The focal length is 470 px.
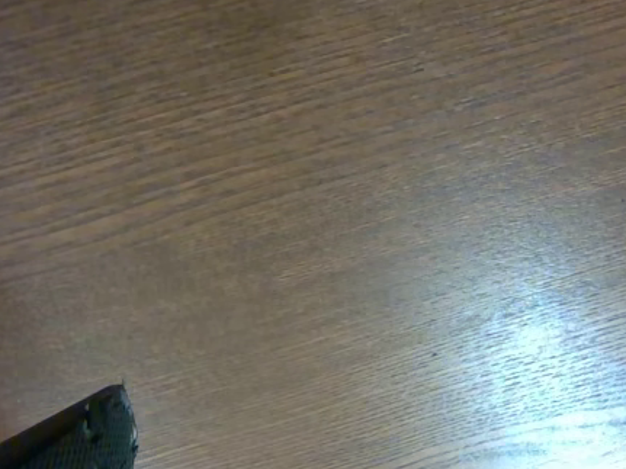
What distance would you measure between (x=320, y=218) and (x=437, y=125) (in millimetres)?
60

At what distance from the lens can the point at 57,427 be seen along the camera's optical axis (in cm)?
7.5

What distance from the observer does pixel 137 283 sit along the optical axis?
0.201 meters

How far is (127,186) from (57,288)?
53mm

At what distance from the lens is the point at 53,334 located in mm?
207

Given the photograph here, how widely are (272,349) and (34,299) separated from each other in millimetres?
99

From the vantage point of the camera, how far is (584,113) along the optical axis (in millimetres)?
183

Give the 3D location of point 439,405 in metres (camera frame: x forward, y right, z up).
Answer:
(0.222, 0.061, -0.083)

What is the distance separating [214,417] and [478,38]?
0.649ft

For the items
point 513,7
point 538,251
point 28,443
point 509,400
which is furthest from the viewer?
point 509,400

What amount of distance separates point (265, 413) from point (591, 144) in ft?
0.614

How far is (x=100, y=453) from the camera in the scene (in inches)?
3.32

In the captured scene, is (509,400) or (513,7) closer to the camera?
(513,7)

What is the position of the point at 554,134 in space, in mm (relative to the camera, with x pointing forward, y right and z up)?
(186, 100, 42)

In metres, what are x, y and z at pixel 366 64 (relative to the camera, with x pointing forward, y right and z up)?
(0.178, 0.021, 0.064)

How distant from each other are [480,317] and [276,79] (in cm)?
13.5

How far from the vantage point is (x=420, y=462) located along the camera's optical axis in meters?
0.231

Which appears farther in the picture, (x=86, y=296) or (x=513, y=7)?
(x=86, y=296)

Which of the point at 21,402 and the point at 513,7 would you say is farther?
the point at 21,402

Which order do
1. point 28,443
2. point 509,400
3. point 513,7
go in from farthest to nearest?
point 509,400
point 513,7
point 28,443

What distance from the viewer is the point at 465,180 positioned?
0.626 feet

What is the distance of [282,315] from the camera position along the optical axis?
0.207 m

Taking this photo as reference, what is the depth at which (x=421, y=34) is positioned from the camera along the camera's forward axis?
6.90 inches
